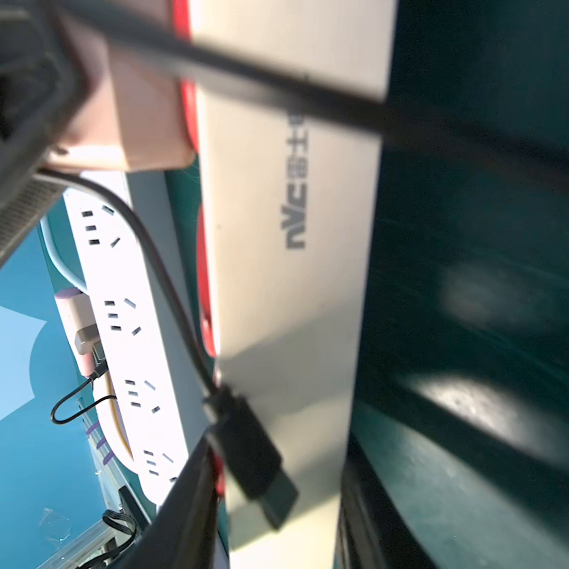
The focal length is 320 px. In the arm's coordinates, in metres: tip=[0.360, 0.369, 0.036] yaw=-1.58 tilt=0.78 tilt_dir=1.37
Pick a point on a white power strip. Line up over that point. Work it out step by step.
White power strip: pixel (151, 372)
Spot straight below the gripper: (332, 410)
Gap right in the picture ≈ -0.087 m
Gap up in the picture ≈ -0.017 m (as if seen from straight overhead; perspective puts the point's pixel above the landing spot)
Picture right, in the arm's axes = (cos(yaw), sin(yaw)) = (cos(-1.58), sin(-1.58)) = (-0.009, -1.000)
Picture up, in the arm's axes = (-sin(yaw), cos(yaw)) = (1.000, -0.009)
Move = gap right × picture right + gap up × picture up = -0.087 × (-0.009, -1.000) + (-0.017) × (1.000, -0.009) = (-0.016, 0.087) m
Goal = tip + move = (0.360, 0.369) + (-0.016, 0.087) = (0.344, 0.456) m
Length of the move = √((-0.016)² + 0.087²) = 0.088 m
Lined up already (within 0.02 m)? 0.088 ≥ 0.02, so no
